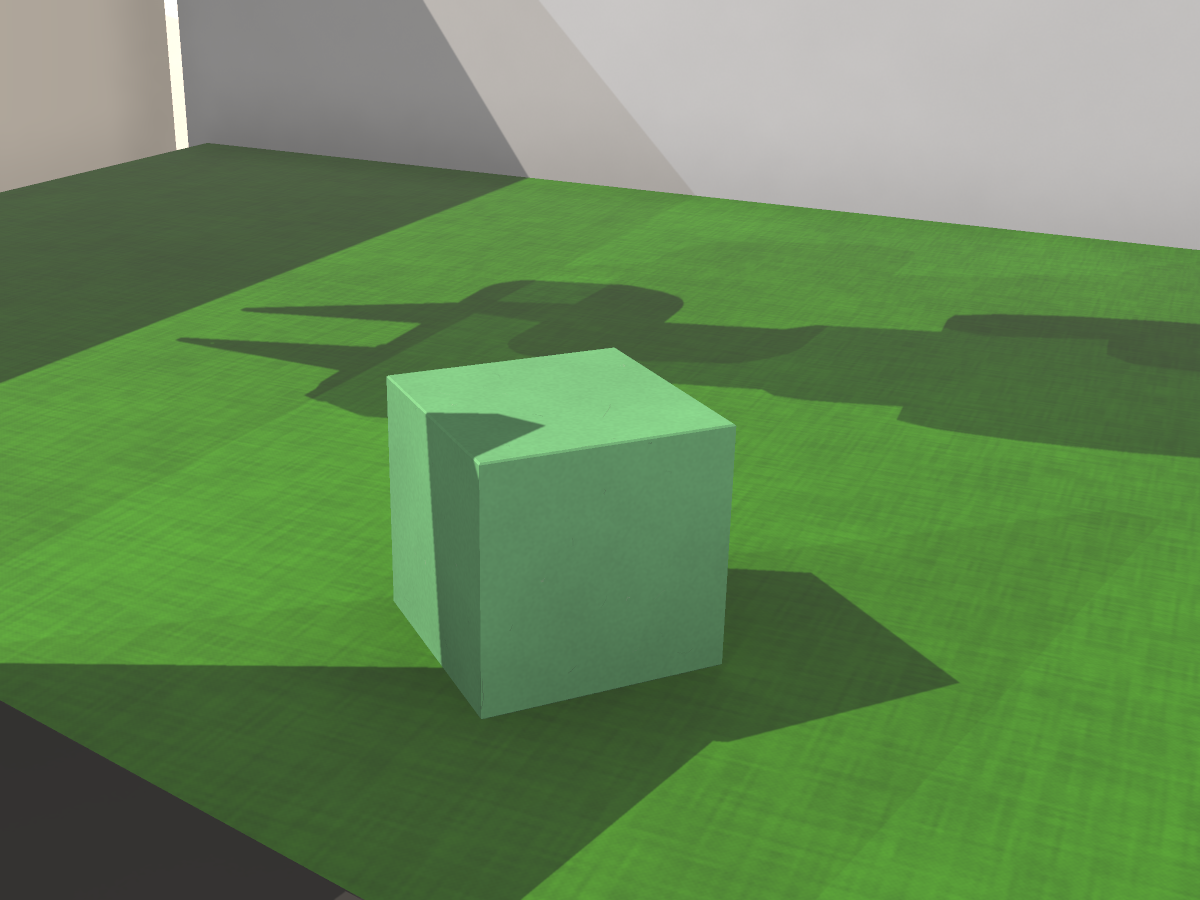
Distance from the spot at pixel (548, 590) to the cube at (558, 525)?
Approximately 12 mm.
How far into the scene is the cube at (558, 525), counting from the camera?
241 mm, roughly.
Estimate depth: the spot at pixel (542, 510).
The camera is 238 mm from the spot at pixel (542, 510).
Range to the spot at pixel (548, 590)?
Around 244 mm.
Compute the depth of the spot at pixel (31, 362) in camera coordinates.
418 mm or so.
